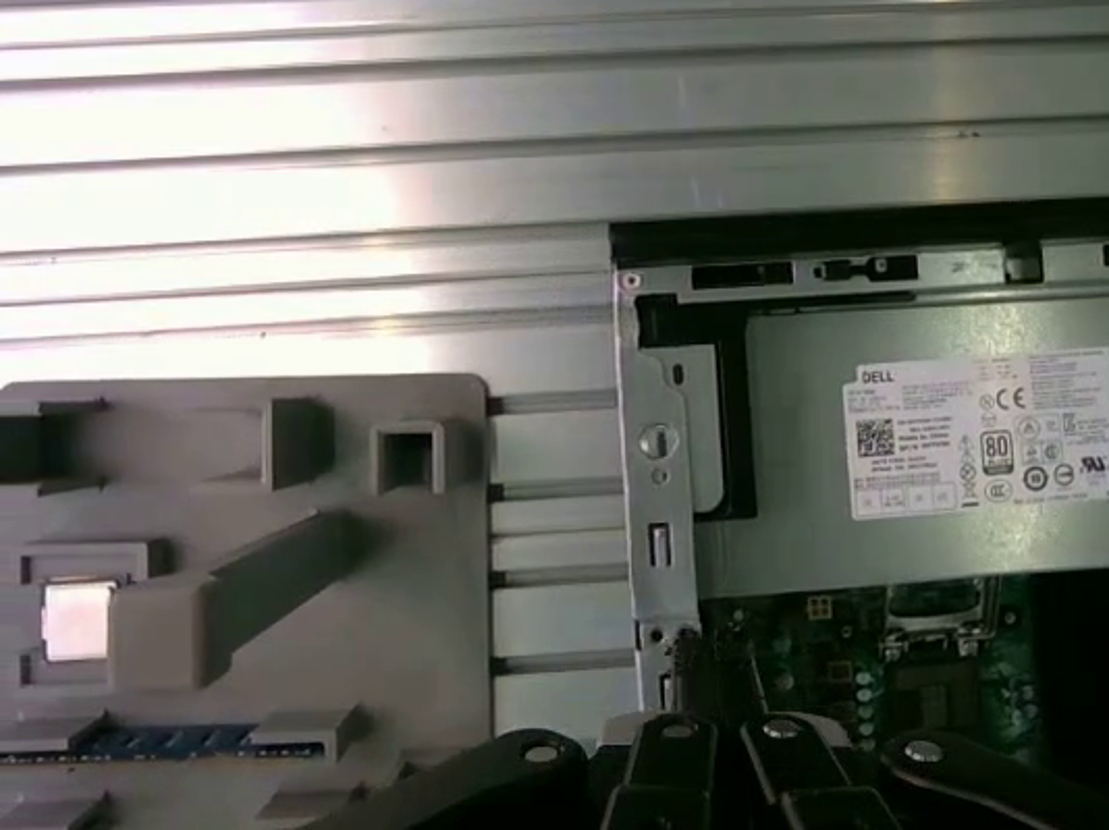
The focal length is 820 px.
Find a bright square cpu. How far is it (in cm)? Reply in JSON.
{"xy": [77, 621], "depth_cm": 34.9}
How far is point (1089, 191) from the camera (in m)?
0.393
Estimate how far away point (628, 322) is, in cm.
21.3
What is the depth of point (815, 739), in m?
0.109
